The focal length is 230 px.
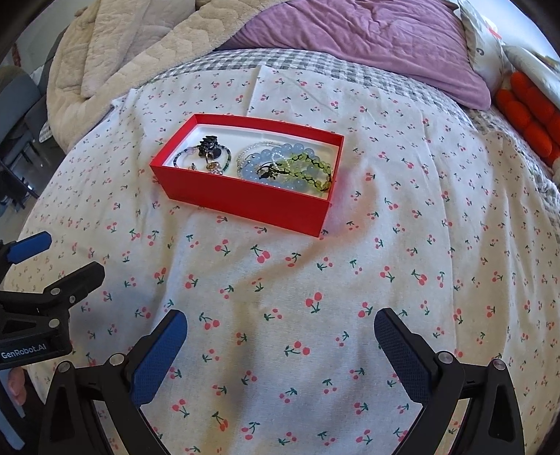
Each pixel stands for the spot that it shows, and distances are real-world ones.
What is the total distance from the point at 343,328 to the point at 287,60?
0.460 m

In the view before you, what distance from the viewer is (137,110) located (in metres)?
0.326

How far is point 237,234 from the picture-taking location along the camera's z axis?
20.8 centimetres

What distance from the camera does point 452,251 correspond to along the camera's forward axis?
0.196 meters

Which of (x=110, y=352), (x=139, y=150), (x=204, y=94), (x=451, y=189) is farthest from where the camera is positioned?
(x=204, y=94)

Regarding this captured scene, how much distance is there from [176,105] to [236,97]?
11.6 centimetres

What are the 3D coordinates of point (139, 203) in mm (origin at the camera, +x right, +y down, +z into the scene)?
(-167, -32, 229)

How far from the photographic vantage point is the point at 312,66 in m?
0.350

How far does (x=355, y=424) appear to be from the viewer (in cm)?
11.4

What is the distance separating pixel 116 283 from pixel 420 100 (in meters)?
0.547

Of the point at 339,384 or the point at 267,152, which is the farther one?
the point at 267,152

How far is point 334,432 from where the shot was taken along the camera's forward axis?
111mm

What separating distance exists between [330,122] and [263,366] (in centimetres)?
31.1

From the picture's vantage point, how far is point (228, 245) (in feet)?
0.659

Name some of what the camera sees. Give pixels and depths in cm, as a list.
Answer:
- cherry-print sheet (317, 300): 17.2 cm
- red box (243, 197): 19.3 cm

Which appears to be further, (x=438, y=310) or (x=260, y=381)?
(x=438, y=310)

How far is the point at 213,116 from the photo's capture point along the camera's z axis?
9.09 inches

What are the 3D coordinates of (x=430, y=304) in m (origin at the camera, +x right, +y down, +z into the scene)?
(0.142, 0.070, 0.168)
